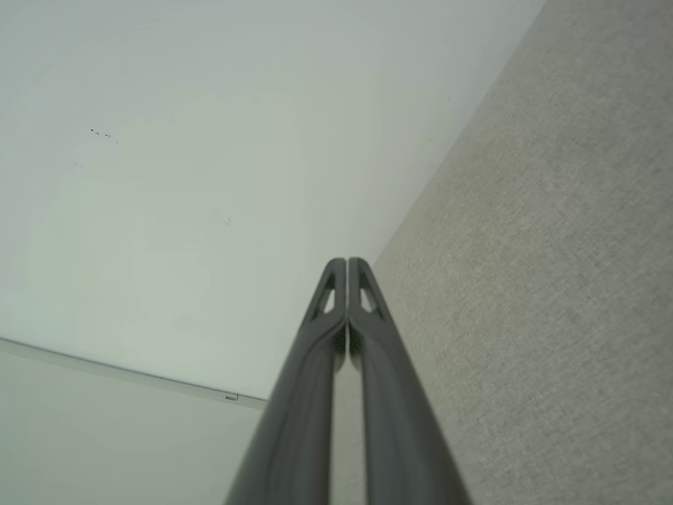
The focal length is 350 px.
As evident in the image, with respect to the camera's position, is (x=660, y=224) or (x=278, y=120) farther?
(x=278, y=120)

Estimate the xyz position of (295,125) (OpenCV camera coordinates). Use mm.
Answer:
(-70, -215, 577)

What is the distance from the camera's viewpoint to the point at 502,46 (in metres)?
0.49

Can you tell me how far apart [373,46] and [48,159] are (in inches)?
24.73

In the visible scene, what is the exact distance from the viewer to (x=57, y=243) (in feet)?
2.47

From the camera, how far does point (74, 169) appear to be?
0.65 meters

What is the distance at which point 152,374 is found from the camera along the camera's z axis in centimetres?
102.6

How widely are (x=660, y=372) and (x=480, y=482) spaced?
0.12m

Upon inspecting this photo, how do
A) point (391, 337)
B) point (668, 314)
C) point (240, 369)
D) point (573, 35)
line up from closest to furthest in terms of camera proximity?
point (391, 337), point (668, 314), point (573, 35), point (240, 369)

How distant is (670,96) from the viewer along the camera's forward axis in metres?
0.16

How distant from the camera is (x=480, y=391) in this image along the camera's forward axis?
218mm

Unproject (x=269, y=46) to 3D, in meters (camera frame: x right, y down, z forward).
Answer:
(-0.101, -0.312, 0.511)

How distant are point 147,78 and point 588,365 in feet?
2.19

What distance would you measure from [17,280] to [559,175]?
1.11 meters

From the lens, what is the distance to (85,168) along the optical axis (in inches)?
25.30

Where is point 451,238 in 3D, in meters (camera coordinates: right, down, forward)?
(0.106, -0.013, 0.313)

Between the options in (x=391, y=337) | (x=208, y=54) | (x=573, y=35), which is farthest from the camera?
(x=208, y=54)

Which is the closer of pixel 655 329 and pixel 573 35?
pixel 655 329

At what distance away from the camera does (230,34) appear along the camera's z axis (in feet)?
1.65

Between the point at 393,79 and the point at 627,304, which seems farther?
the point at 393,79

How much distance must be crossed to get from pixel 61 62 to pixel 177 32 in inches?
8.11

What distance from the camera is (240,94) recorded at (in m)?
0.55

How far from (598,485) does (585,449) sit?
1.4 centimetres
